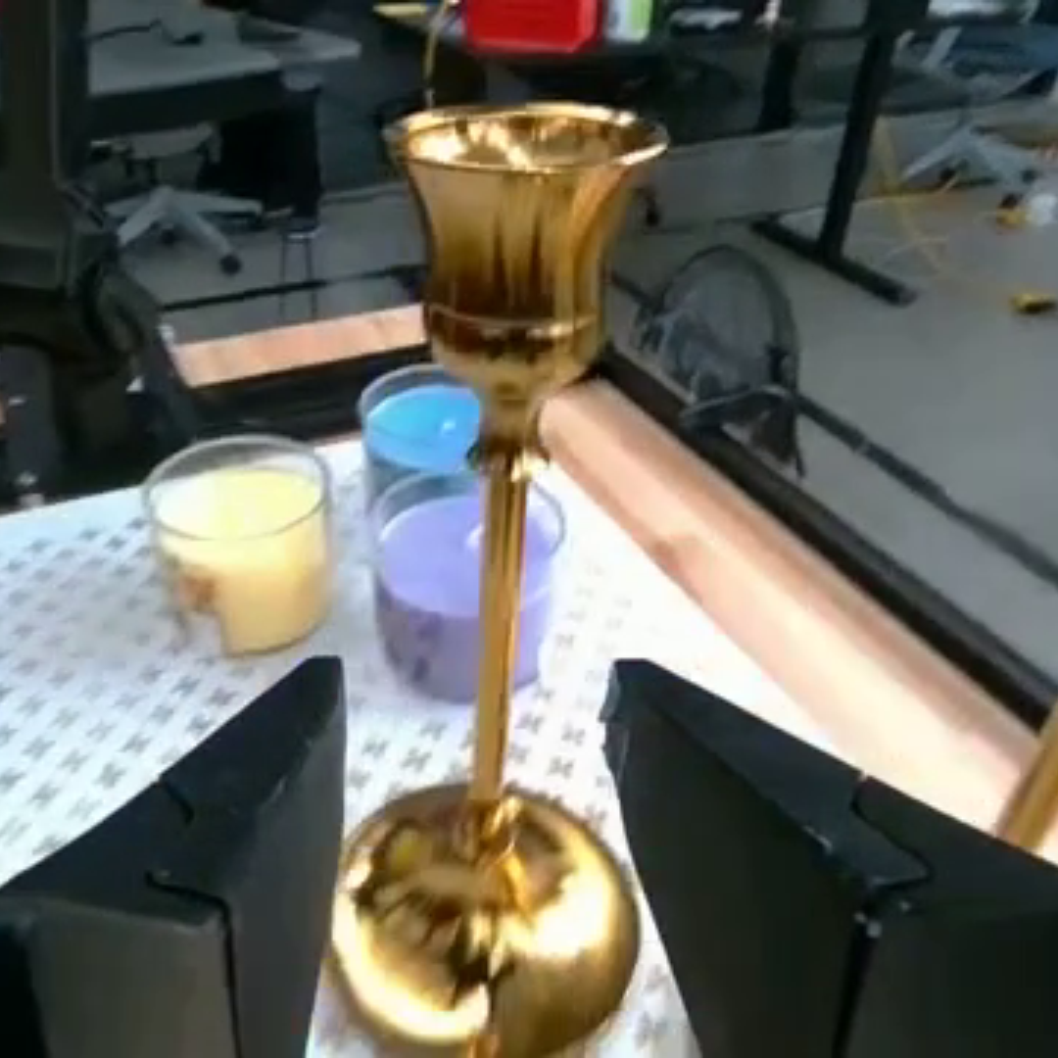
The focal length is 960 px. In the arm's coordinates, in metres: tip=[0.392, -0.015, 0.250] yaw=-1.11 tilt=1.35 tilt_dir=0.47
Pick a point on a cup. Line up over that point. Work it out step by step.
Cup: at (530, 177)
Where the gripper would land: below the image
Error right in the image: about 0.007 m
Error up in the image: about 0.026 m
Image right, in the arm's axes = (cos(yaw), sin(yaw)) = (cos(-1.11), sin(-1.11)) = (0.445, -0.896)
Image up, in the arm's axes = (-sin(yaw), cos(yaw)) = (0.896, 0.445)
Move = error right * image right + error up * image up = 0.007 * (0.445, -0.896) + 0.026 * (0.896, 0.445) = (0.026, 0.005) m
Target = tip + move = (0.392, -0.015) + (0.026, 0.005) = (0.418, -0.010) m
Length of the move = sqrt(0.026^2 + 0.005^2) = 0.026 m
Already lined up (within 0.02 m)? 0.026 >= 0.02, so no
